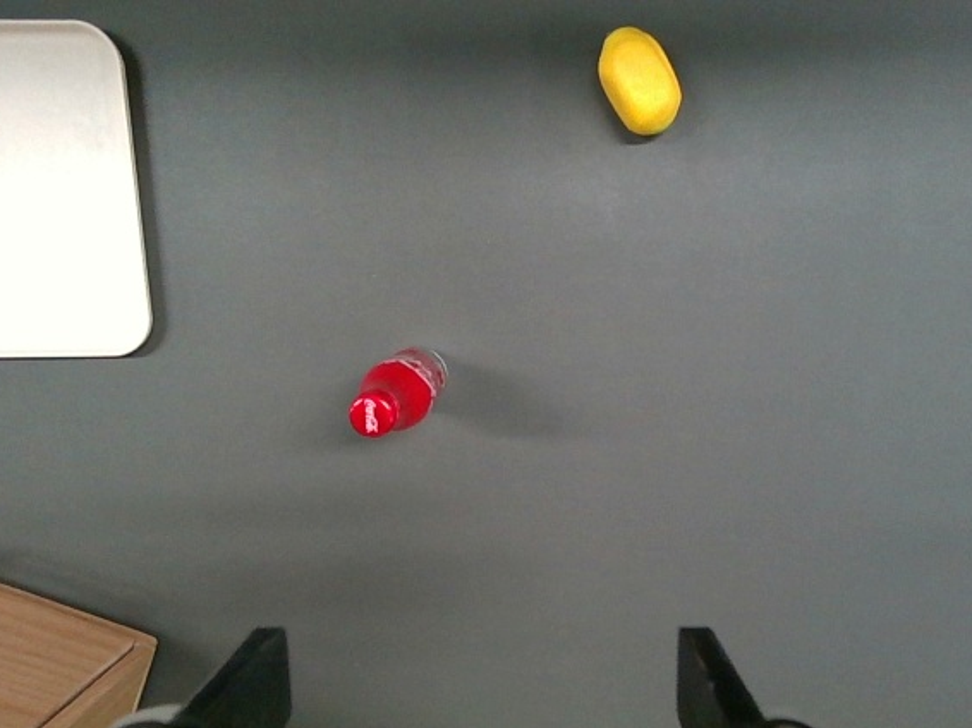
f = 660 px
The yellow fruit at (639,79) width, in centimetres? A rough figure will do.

6 cm

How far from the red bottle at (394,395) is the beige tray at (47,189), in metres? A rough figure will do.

0.39 m

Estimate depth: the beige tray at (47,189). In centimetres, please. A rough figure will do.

56 cm

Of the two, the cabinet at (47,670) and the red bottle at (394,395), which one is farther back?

The cabinet

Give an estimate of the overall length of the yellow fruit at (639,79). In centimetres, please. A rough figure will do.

8 cm

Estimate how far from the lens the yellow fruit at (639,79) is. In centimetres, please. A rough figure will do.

51 cm

